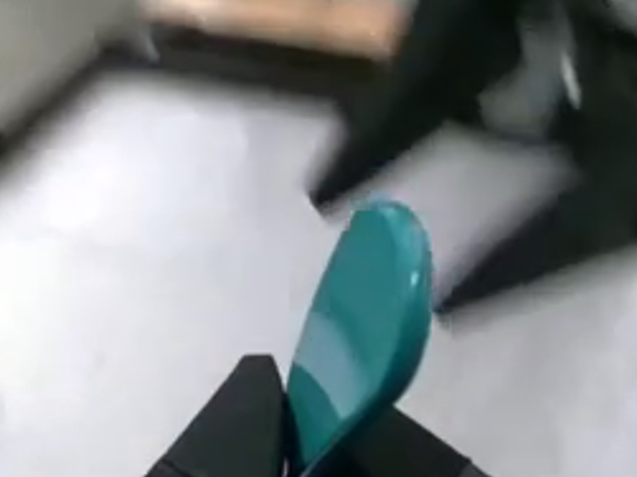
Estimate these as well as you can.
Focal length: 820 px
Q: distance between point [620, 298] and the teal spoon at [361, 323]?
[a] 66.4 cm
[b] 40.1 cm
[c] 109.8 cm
b
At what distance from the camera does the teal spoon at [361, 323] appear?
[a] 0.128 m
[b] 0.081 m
b
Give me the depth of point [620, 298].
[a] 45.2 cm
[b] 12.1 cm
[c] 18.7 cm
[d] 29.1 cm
a
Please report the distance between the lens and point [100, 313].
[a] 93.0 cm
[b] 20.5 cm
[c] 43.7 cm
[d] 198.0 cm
c
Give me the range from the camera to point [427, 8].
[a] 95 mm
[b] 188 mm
b
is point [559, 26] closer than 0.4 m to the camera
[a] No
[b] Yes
b
